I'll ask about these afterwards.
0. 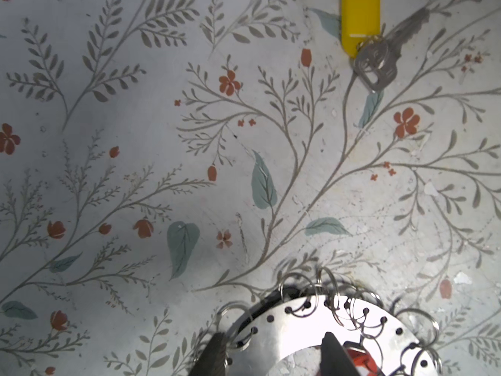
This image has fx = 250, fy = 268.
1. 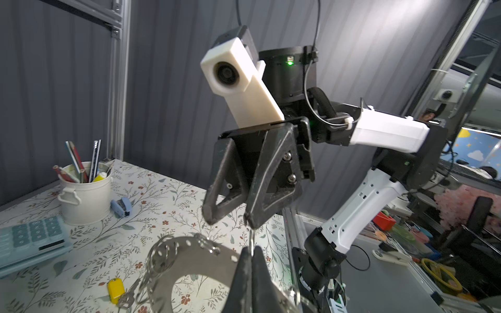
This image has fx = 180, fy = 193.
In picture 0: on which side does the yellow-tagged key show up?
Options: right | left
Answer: right
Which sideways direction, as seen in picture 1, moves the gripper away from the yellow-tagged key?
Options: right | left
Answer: right
